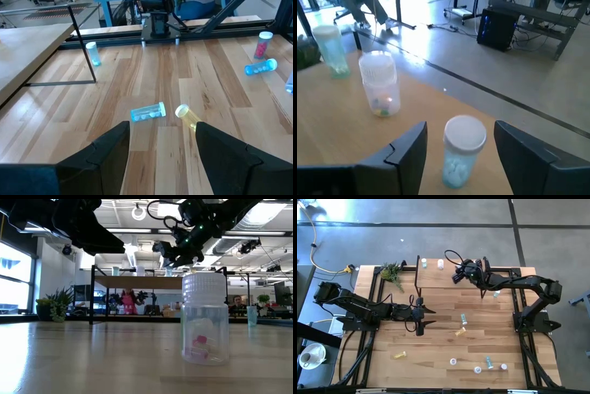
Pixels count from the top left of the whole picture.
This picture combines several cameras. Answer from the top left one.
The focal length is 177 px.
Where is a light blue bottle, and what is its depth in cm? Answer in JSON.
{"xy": [148, 112], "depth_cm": 32.8}
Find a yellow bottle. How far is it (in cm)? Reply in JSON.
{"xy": [187, 115], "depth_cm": 31.0}
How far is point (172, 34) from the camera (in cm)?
55.4
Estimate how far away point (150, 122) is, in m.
0.328
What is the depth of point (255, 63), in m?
0.402
